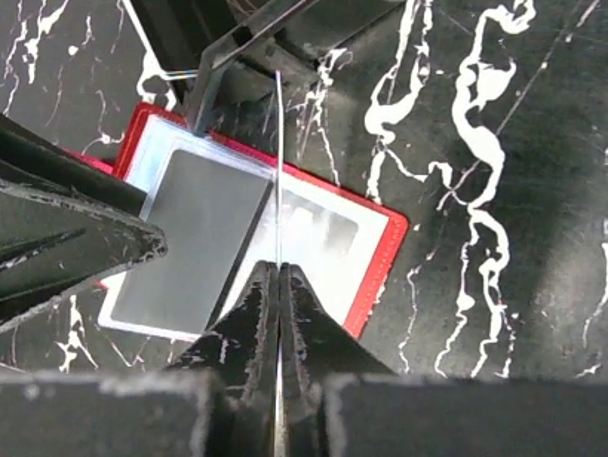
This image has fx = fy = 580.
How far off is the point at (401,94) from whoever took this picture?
27.0 centimeters
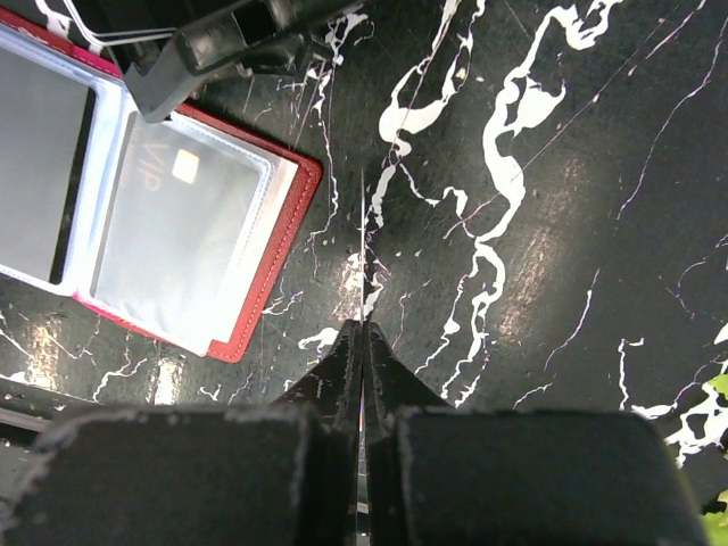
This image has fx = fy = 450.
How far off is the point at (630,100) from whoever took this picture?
16.5 centimeters
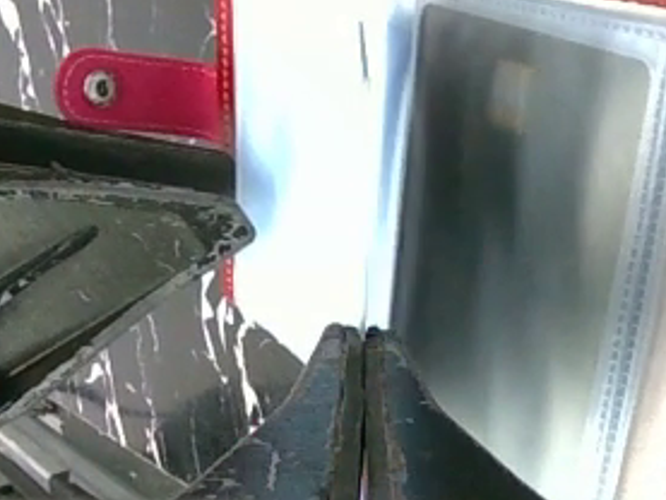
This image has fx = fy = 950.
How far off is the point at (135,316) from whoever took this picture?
21.9 centimeters
